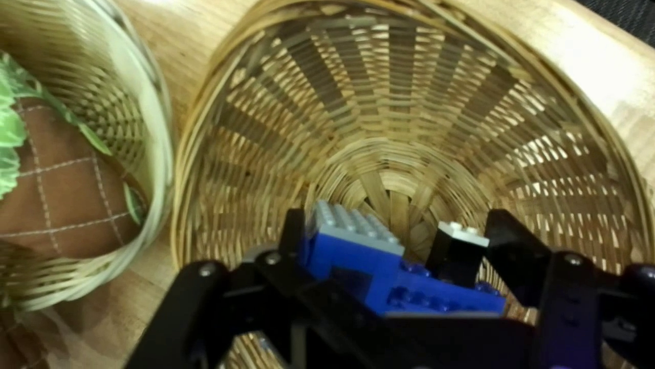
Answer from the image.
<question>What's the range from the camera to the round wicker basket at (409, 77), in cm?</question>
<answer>15 cm.</answer>
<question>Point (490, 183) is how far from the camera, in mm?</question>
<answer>176 mm.</answer>
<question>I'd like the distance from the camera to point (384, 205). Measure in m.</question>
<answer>0.19 m.</answer>
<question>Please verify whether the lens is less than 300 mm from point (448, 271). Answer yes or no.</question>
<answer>Yes.</answer>
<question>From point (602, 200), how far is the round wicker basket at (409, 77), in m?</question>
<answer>0.08 m.</answer>
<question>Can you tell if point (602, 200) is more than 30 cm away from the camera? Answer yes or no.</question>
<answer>No.</answer>
